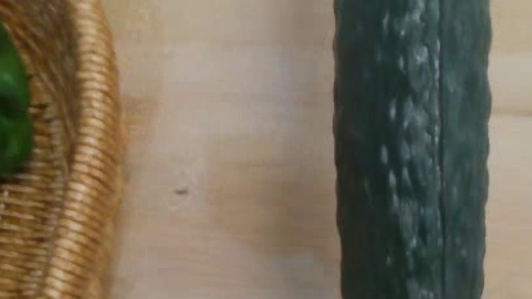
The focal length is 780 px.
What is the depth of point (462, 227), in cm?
16.0
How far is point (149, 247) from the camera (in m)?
0.290
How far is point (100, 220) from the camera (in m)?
0.239
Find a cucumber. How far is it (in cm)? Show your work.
Pixel: (410, 14)
Opposite edges: (341, 237), (483, 238)
Apparent size = sqrt((483 - 341)^2 + (238 - 237)^2) = 142 px
True size: about 3.0 cm
Distance = focal length * true size / apparent size = 780 * 3.0 / 142 = 16.5 cm
